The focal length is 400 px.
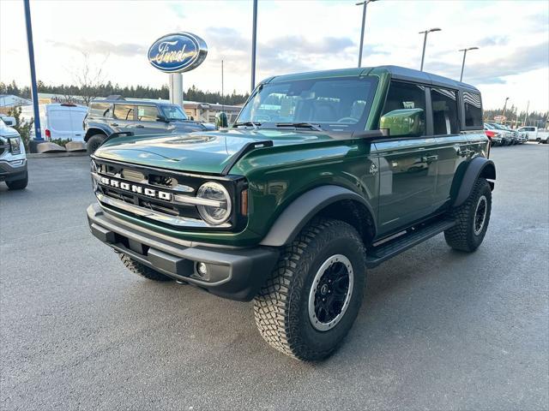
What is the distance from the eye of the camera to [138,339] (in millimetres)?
2820

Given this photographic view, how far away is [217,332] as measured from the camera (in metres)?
2.94

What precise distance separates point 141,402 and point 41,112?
17.2 metres

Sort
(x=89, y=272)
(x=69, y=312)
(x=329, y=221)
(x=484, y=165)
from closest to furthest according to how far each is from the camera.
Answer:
(x=329, y=221), (x=69, y=312), (x=89, y=272), (x=484, y=165)

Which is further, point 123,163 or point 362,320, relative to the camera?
point 362,320

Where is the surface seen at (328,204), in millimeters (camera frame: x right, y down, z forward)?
(334, -8, 2486)

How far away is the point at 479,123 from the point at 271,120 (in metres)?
2.95

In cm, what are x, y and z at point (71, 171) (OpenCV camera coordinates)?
(-546, -91, 1073)

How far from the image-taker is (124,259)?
3.49 meters

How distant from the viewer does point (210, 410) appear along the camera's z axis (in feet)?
7.14

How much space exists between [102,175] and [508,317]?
11.3 ft

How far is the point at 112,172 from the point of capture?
9.37ft

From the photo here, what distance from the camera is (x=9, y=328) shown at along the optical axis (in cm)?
291

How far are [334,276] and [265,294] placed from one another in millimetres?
537

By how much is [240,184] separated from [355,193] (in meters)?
0.95

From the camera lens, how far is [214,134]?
3.29 meters

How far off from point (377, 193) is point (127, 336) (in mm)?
2134

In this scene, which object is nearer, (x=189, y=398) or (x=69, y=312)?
(x=189, y=398)

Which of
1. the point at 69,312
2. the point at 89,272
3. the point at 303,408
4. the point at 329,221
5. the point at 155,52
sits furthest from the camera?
the point at 155,52

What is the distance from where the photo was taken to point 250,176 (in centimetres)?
216

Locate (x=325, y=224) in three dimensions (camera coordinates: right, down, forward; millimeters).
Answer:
(331, 125, 2590)

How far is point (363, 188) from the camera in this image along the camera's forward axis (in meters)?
2.94

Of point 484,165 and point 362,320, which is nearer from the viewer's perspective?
point 362,320
